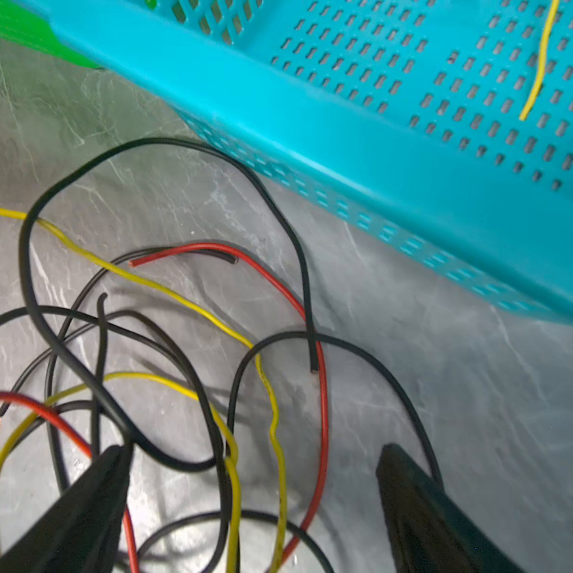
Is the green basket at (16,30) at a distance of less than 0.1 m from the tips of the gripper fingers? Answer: no
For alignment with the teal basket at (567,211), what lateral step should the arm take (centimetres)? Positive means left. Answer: -4.9
